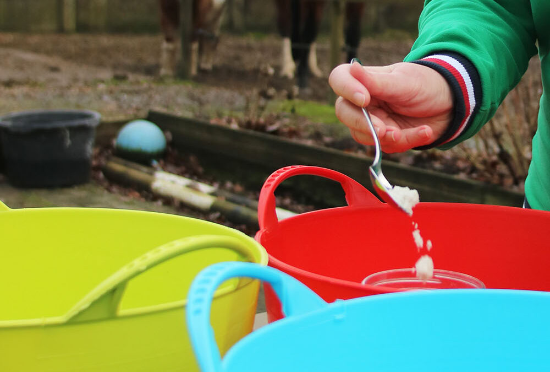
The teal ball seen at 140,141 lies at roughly 352 cm from the camera.
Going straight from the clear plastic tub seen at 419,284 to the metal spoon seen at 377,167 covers 17 cm.
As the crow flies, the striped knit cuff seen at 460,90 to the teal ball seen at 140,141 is 235 cm.
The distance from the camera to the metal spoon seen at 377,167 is 124 cm.
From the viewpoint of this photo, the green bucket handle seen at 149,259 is 93 cm away.
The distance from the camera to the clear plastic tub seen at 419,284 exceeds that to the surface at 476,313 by 35 cm.
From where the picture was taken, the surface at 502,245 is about 138 cm away.
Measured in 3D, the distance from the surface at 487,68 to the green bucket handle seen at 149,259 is 56 cm.
